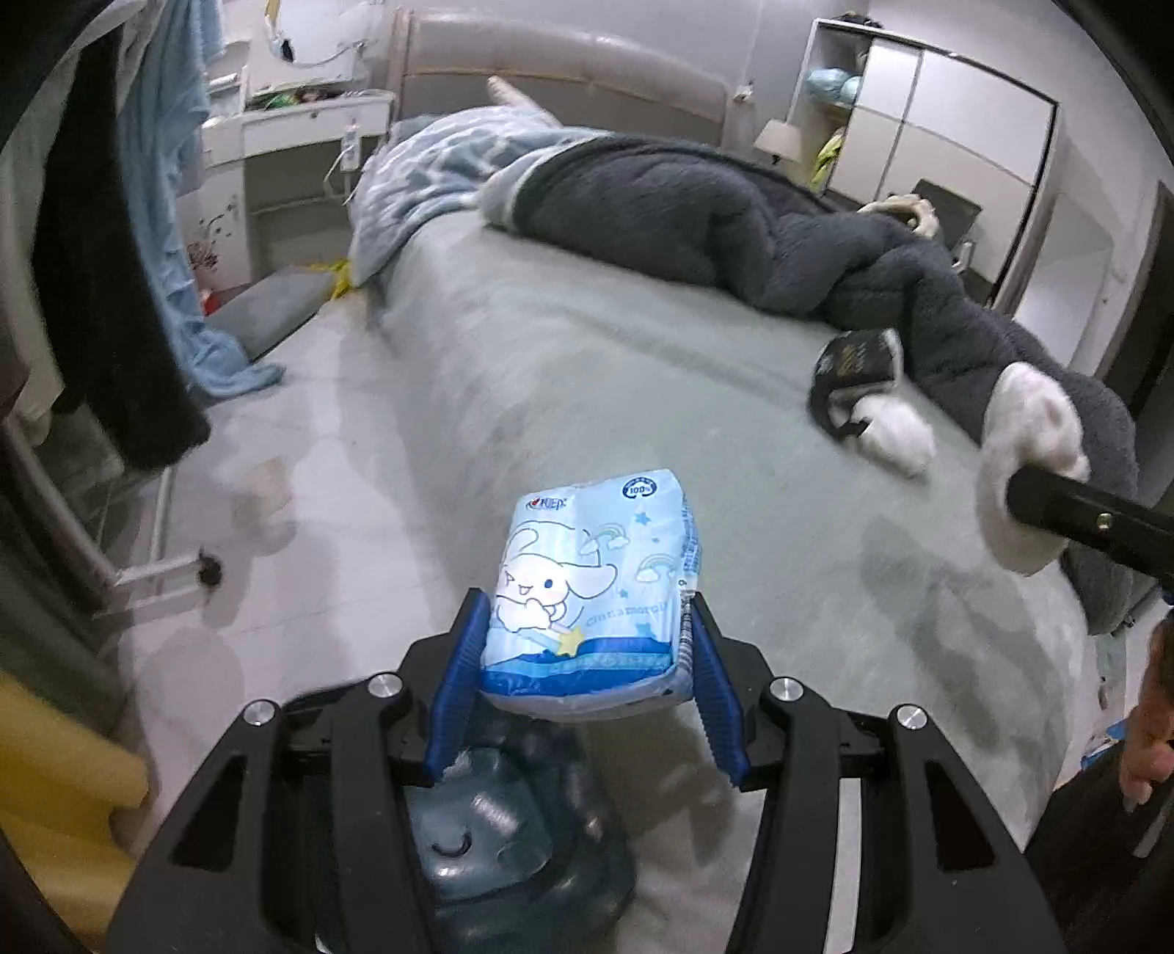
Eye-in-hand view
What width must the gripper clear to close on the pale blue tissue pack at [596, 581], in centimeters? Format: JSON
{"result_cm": 5.2}
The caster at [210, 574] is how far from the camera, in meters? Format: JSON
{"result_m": 0.507}
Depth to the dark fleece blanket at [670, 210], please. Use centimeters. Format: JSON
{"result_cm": 37.0}
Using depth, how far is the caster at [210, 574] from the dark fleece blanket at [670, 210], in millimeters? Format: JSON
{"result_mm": 783}
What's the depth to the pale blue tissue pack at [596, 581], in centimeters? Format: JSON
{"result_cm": 11.6}
